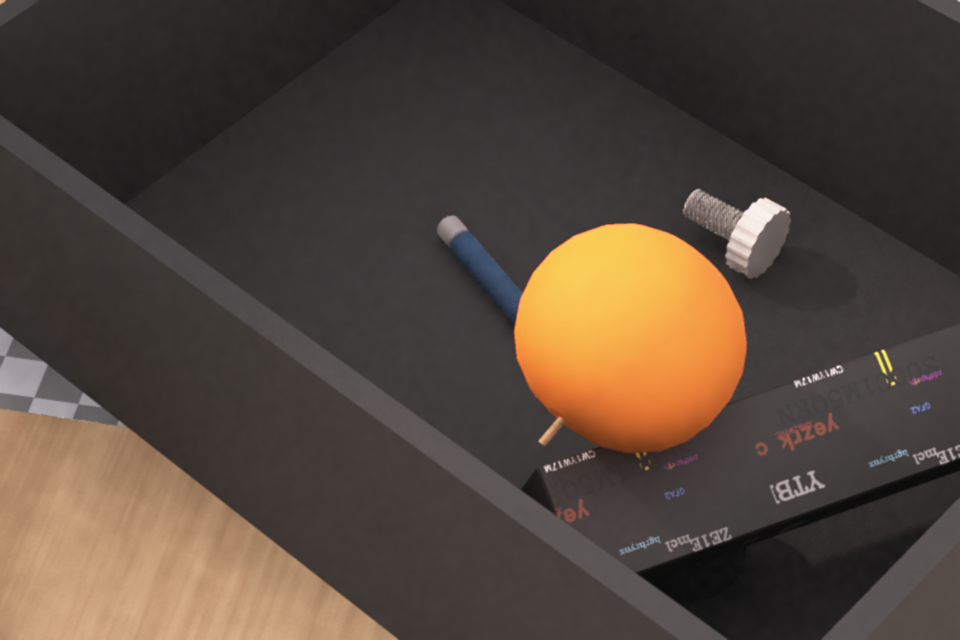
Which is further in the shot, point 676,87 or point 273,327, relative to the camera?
point 676,87

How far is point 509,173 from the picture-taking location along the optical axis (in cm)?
94.5

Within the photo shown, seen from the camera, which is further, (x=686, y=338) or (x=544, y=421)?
(x=544, y=421)

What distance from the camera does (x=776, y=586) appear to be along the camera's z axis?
0.817m

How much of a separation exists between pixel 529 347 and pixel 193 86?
25.4 cm

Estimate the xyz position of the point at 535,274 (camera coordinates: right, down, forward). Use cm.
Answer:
(1.7, -1.4, 74.8)

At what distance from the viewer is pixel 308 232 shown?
36.56 inches

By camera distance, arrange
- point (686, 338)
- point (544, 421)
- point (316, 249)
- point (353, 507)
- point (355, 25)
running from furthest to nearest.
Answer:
point (355, 25) → point (316, 249) → point (544, 421) → point (353, 507) → point (686, 338)

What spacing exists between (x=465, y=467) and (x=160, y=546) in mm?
174

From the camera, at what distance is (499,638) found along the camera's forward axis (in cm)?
75.2

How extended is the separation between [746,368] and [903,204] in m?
0.088

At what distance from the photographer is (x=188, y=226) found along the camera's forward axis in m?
0.933

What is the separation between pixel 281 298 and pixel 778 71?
0.667 feet

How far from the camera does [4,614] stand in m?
0.824

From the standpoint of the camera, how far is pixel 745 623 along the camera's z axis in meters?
0.808

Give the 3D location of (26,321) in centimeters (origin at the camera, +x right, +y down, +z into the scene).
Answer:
(-16.4, 0.1, 88.3)

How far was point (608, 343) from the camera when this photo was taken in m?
0.719
